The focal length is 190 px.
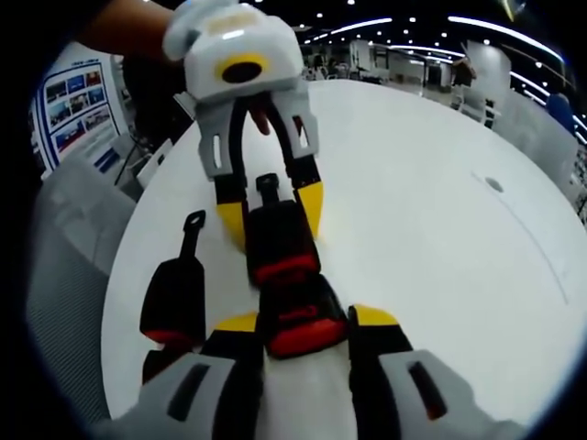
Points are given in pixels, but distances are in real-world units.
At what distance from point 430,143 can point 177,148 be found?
64.4cm

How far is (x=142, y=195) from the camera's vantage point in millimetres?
289

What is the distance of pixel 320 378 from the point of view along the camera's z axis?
0.309 feet

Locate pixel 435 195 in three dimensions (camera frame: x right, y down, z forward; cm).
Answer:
(16.5, -3.7, 19.4)

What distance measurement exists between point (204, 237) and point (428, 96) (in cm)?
571.4

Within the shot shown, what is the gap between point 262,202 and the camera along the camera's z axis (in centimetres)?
20.5

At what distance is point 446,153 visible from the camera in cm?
26.9

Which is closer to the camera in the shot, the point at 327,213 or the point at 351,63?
the point at 327,213

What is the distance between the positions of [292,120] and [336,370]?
7.02 inches

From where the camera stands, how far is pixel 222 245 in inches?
7.05

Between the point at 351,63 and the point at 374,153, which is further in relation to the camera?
the point at 351,63

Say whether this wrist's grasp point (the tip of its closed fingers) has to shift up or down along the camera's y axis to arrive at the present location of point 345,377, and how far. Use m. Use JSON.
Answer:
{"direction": "down", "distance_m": 0.034}

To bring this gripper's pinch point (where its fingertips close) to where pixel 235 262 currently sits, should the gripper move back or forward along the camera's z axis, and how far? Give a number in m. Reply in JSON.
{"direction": "forward", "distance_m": 0.038}

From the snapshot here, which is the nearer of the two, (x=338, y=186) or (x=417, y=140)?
(x=338, y=186)

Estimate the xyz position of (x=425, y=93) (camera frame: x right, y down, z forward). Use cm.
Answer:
(335.6, -356.5, 346.2)

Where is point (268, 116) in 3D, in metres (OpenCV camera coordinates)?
(-0.026, -0.090, 0.141)

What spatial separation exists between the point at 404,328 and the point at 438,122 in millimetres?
598

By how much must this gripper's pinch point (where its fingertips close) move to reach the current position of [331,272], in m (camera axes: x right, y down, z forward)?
(0.021, -0.025, 0.022)

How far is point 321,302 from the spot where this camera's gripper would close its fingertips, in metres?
0.027

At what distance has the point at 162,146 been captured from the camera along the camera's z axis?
2.117 ft

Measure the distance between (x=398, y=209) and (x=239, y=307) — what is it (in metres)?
0.177

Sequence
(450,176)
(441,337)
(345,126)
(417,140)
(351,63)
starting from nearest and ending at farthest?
(441,337), (450,176), (417,140), (345,126), (351,63)

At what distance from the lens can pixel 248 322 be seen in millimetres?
89

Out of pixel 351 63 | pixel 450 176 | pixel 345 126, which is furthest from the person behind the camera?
pixel 351 63

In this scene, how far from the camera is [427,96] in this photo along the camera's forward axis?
3329mm

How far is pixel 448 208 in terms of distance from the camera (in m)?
0.177

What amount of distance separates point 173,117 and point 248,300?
105.4 cm
